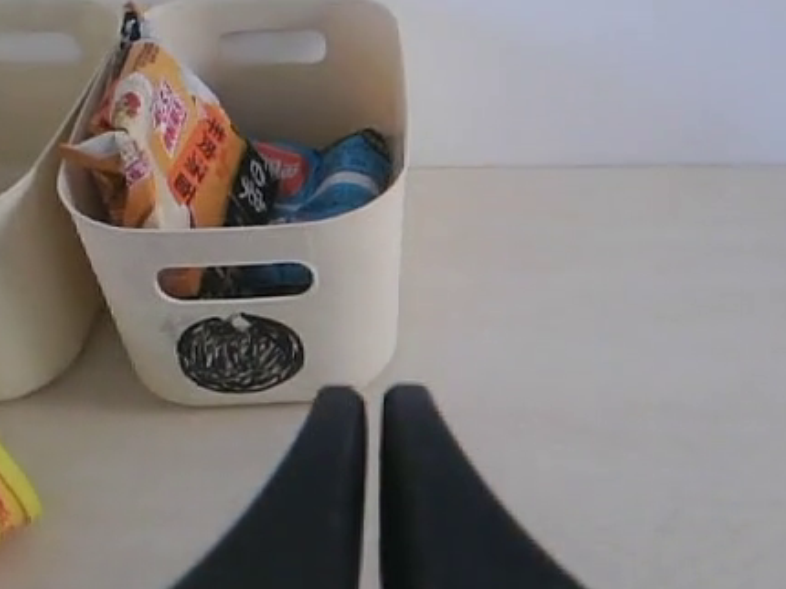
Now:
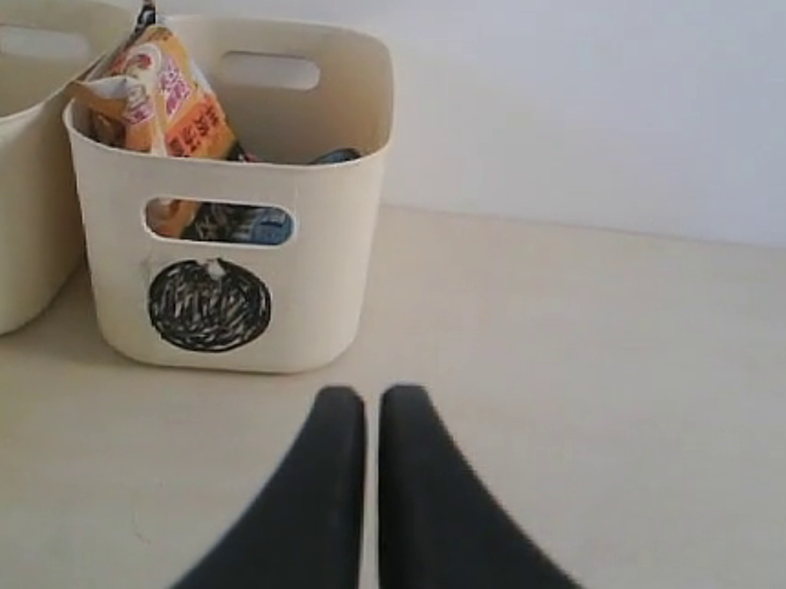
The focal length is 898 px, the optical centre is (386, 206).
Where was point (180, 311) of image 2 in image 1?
[211, 362]
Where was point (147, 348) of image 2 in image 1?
[185, 393]
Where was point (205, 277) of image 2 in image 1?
[231, 330]
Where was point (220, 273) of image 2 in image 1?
[245, 325]
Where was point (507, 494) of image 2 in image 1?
[567, 520]
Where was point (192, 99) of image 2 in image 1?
[192, 119]
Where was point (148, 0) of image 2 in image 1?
[130, 6]
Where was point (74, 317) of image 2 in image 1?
[109, 355]
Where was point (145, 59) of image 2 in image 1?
[133, 100]
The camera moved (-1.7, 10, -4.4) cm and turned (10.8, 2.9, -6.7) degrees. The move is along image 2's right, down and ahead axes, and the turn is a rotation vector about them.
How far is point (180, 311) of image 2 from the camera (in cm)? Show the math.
Same point in image 1: (211, 362)
Lens distortion: small
Corrected for the turn = (211, 362) rotated by (-10.8, -2.9, 6.7) degrees = (125, 521)
Parallax in y = 521 - 311 = 210 px
Pixels from centre = 521 - 206 = 315 px
Depth = (focal length * move down - pixels from centre * move ahead) / parallax = (898 * 10 - 315 * (-4.4)) / 210 = (8980 - (-1386)) / 210 = 10366 / 210 = 49.4 cm
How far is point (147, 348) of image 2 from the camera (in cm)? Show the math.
Same point in image 1: (185, 393)
Lens distortion: small
Corrected for the turn = (185, 393) rotated by (-10.8, -2.9, 6.7) degrees = (91, 553)
Parallax in y = 553 - 348 = 205 px
Pixels from centre = 553 - 206 = 347 px
Depth = (focal length * move down - pixels from centre * move ahead) / parallax = (898 * 10 - 347 * (-4.4)) / 205 = (8980 - (-1526.8)) / 205 = 10506.8 / 205 = 51.3 cm
